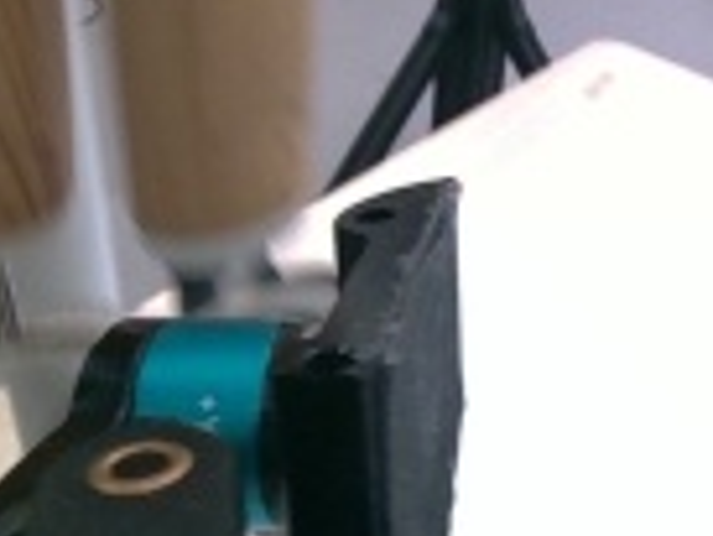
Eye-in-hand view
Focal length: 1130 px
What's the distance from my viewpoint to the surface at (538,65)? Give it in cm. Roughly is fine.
165 centimetres
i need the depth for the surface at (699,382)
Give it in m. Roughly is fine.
0.54 metres
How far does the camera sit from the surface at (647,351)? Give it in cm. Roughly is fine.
56 centimetres
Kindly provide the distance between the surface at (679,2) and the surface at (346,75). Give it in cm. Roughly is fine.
81 centimetres
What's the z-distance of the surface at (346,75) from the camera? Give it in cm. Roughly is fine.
201 centimetres
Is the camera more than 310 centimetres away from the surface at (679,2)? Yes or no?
no
